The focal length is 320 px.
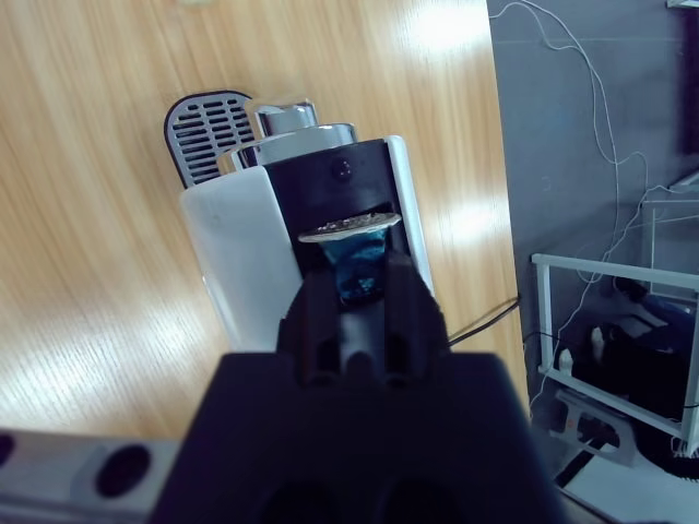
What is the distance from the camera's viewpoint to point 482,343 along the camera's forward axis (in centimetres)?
50.5

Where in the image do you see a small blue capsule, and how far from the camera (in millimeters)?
[352,266], 112 millimeters

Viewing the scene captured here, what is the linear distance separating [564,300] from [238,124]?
7.138 feet

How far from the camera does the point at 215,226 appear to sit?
0.116m

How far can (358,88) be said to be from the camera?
1.123 ft

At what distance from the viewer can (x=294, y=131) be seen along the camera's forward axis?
134mm

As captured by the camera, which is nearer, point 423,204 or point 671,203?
point 423,204

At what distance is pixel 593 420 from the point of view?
6.395 feet

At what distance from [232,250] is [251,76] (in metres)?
0.249

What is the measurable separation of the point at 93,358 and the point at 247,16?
32.2 cm

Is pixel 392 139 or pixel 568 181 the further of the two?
pixel 568 181

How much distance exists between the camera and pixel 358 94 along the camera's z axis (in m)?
0.343

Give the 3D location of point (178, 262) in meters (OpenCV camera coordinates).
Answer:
(-0.160, -0.014, 0.288)

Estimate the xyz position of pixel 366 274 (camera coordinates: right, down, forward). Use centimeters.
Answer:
(0.3, -0.1, 11.3)

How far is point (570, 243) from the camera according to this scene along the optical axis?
1904 mm

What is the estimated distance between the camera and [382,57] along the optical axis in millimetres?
349

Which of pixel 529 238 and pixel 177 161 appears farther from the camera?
pixel 529 238

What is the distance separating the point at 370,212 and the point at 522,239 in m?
1.788
